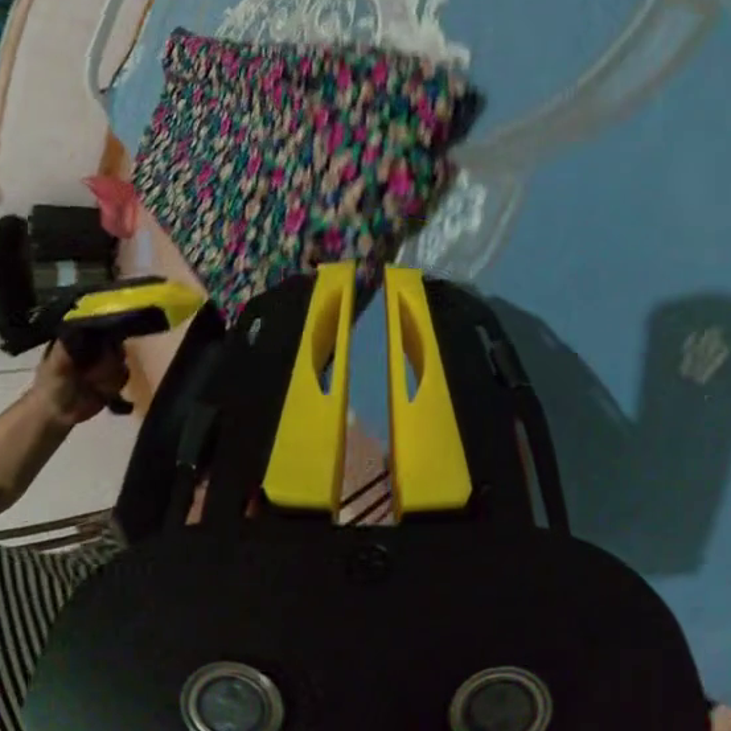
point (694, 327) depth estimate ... 8 inches
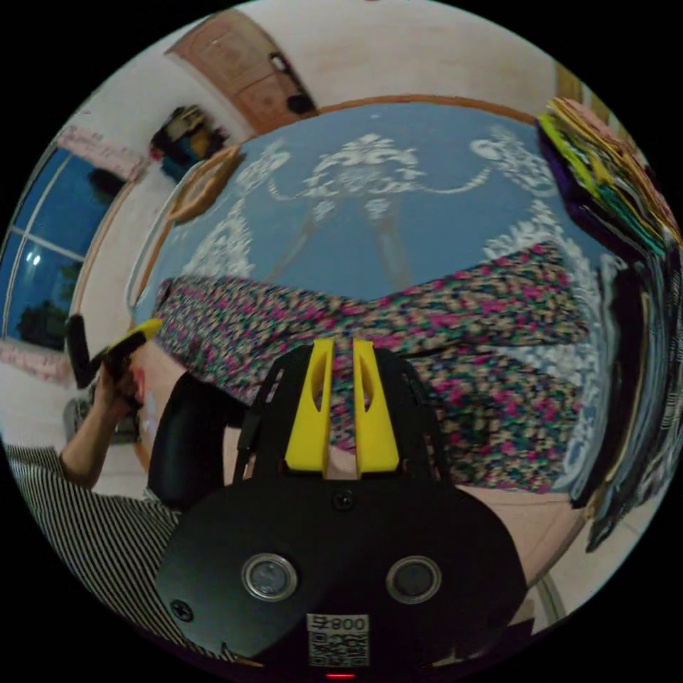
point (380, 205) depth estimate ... 19 inches
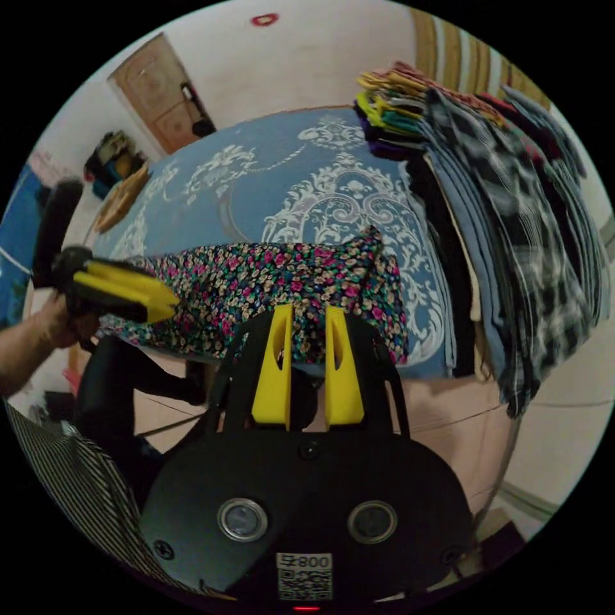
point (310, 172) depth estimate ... 21 inches
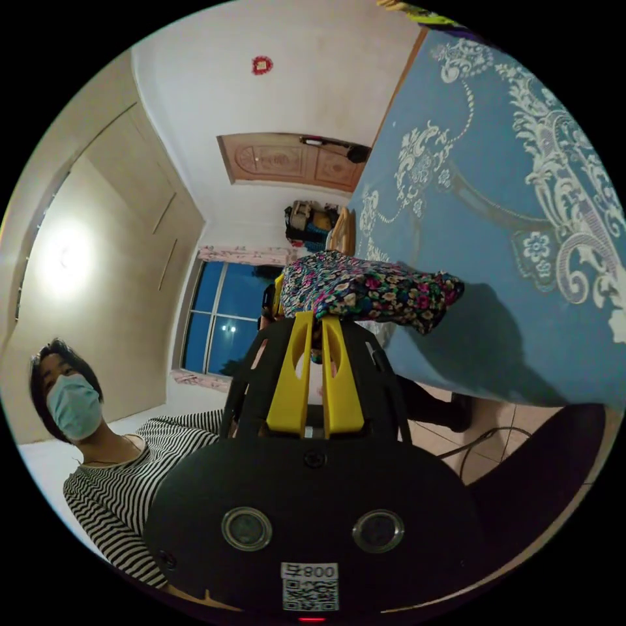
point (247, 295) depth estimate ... 215 inches
